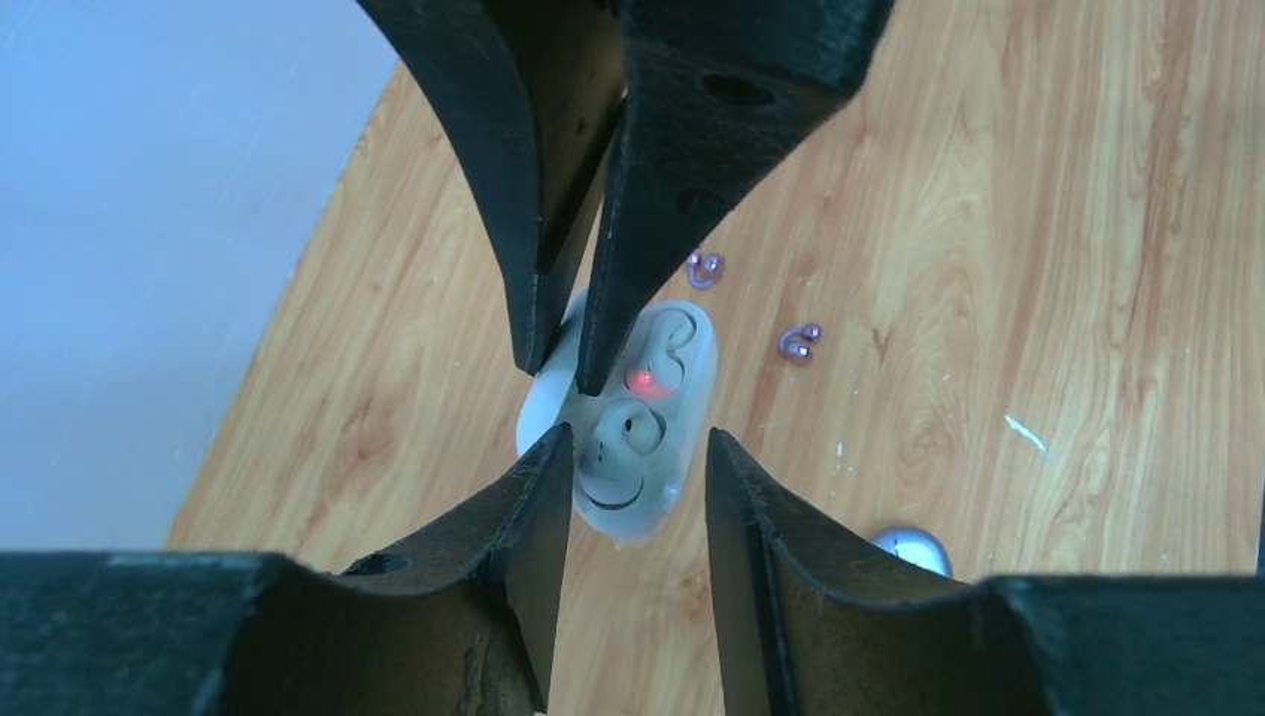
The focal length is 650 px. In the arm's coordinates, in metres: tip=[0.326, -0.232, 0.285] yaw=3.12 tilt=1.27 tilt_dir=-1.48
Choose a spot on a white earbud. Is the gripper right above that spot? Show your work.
White earbud: pixel (657, 372)
Where the gripper would land: (647, 446)
Error right in the image ≈ 0.002 m
Error up in the image ≈ 0.019 m
Image right, in the arm's axes = (cos(yaw), sin(yaw)) = (cos(3.12), sin(3.12)) = (-1.000, 0.022)
Image up, in the arm's axes = (-sin(yaw), cos(yaw)) = (-0.022, -1.000)
Move = error right * image right + error up * image up = 0.002 * (-1.000, 0.022) + 0.019 * (-0.022, -1.000) = (-0.002, -0.019) m
Goal = tip + move = (0.326, -0.232) + (-0.002, -0.019) = (0.324, -0.251) m
Distance to move = sqrt((-0.002)^2 + (-0.019)^2) = 0.019 m
Lined up (within 0.02 m)? 0.019 < 0.02, so yes
